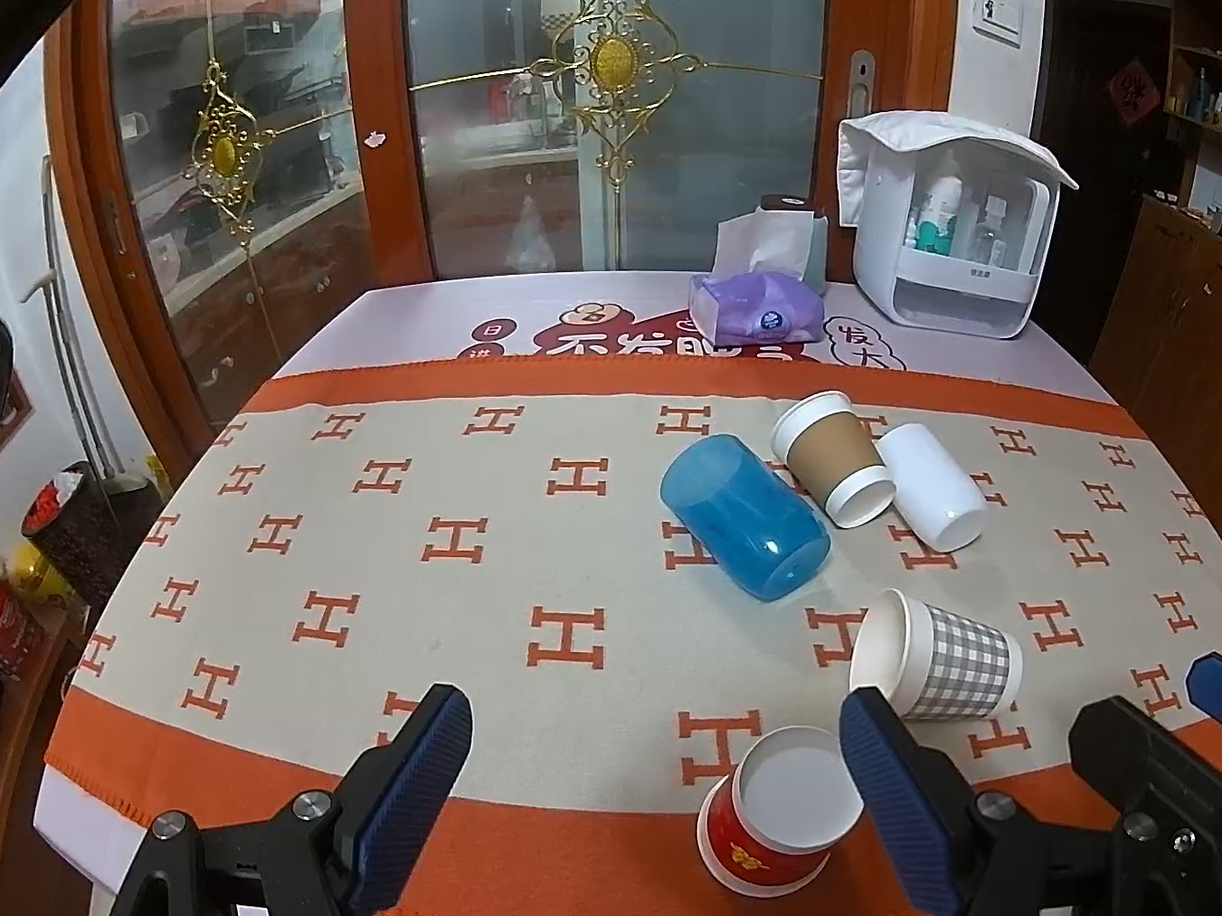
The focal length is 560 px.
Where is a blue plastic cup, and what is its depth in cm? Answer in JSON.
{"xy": [745, 526], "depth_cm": 34.3}
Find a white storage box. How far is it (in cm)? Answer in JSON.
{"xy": [949, 240], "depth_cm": 59.2}
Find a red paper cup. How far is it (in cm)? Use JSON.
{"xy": [777, 811], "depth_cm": 19.6}
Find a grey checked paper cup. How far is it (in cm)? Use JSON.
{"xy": [940, 657], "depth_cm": 25.7}
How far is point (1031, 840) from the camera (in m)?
0.06
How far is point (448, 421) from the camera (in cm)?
49.9
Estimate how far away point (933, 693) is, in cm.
25.8
